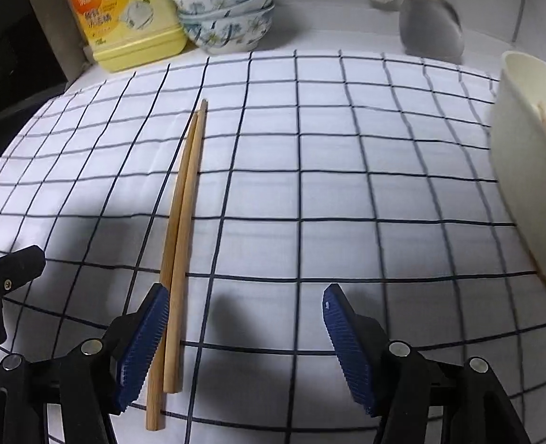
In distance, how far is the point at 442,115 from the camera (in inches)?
8.96

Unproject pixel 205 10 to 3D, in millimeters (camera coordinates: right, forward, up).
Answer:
(-65, 241, 223)

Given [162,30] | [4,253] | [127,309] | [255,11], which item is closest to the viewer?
[127,309]

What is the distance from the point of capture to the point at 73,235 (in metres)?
0.17

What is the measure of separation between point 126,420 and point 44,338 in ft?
0.26

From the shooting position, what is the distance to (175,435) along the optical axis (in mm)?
106

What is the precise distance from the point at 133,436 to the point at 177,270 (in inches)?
3.82

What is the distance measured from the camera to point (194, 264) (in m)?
0.16

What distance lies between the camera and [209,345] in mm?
134

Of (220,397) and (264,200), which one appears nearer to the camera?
(220,397)

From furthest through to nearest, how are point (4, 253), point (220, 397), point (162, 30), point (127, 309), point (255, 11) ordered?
point (162, 30), point (255, 11), point (4, 253), point (127, 309), point (220, 397)

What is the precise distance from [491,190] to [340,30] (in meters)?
0.31

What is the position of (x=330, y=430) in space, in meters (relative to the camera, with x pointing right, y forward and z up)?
(0.029, 0.108, -0.096)

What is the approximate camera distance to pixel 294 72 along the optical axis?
0.846ft

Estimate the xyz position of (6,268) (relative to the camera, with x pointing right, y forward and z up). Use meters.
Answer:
(-0.127, 0.095, -0.023)

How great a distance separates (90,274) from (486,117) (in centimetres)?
37.4

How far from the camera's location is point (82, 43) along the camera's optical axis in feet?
1.11

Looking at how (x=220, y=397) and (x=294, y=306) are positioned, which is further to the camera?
(x=294, y=306)

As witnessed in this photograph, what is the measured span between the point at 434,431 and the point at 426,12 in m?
0.40

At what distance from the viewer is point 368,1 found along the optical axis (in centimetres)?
31.0

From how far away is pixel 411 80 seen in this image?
0.25 m

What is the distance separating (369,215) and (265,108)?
0.13 meters

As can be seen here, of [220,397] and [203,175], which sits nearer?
[220,397]
